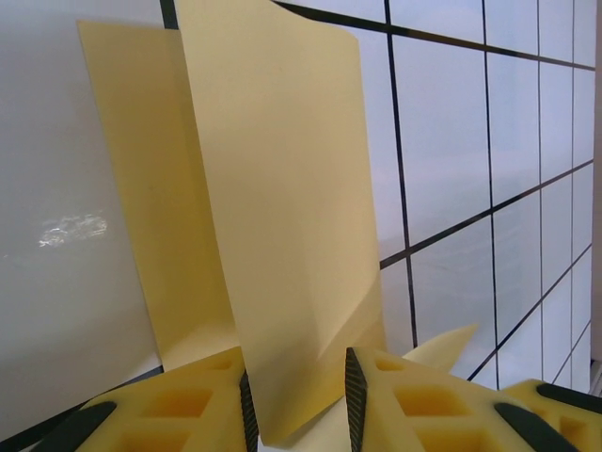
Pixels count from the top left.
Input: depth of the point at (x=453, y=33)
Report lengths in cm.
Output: Roughly 19.7 centimetres.
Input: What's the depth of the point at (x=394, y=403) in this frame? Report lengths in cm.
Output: Roughly 6.4 centimetres.
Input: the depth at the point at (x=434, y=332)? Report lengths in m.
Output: Roughly 0.200 metres.
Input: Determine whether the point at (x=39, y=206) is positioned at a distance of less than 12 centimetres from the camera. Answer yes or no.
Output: Yes.
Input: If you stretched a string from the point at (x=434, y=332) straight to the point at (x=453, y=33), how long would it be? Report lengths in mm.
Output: Roughly 161 millimetres.
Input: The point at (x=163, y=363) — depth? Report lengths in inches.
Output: Roughly 4.0 inches.
